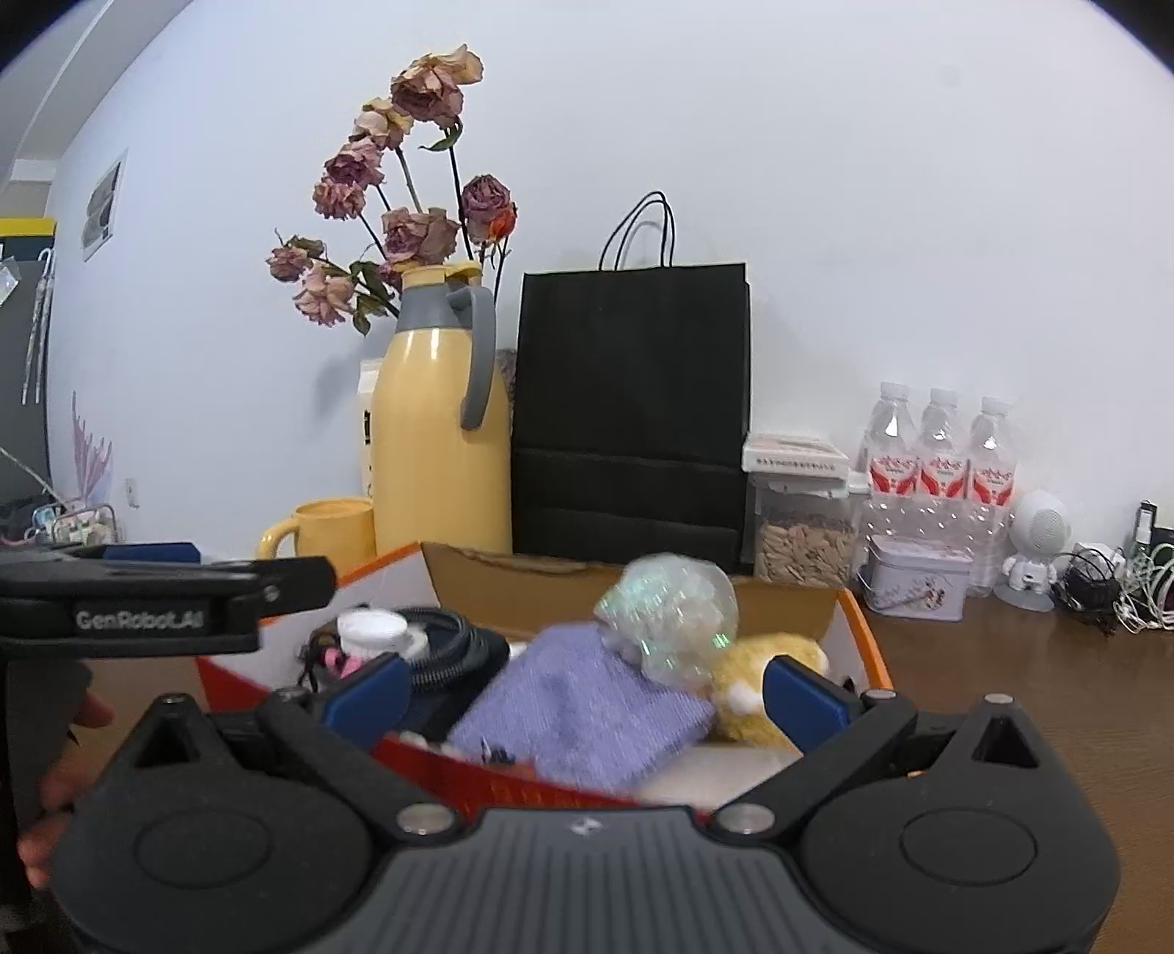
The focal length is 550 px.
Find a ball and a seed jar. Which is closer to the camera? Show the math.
Ball: at (668, 616), depth ≈ 24.1 cm
Seed jar: at (800, 529), depth ≈ 49.4 cm
Compare the depths: 24.1 < 49.4
Answer: ball
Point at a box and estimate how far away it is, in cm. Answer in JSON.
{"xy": [865, 645], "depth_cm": 25.9}
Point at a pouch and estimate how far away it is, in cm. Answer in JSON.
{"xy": [588, 704], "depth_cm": 23.6}
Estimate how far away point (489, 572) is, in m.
0.415
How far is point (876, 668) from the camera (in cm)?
23.2
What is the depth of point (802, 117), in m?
0.489
